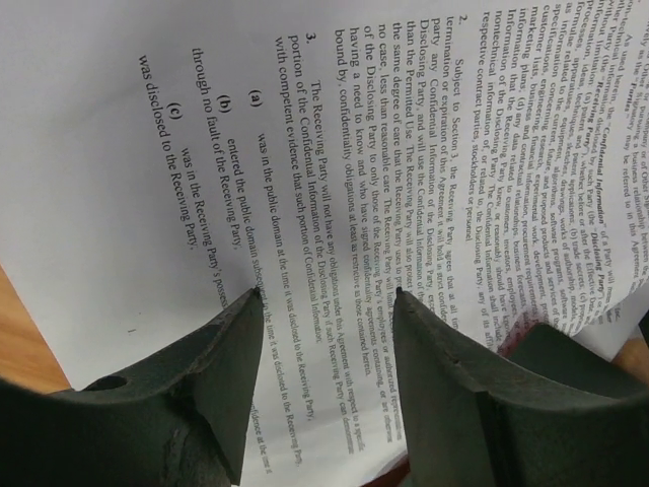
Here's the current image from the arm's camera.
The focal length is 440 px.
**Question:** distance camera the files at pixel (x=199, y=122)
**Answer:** 12.2 cm

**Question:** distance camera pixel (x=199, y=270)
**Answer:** 14.1 cm

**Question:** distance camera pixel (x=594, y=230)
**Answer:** 18.6 cm

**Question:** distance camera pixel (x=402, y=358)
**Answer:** 12.7 cm

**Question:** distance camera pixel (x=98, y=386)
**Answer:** 7.1 cm

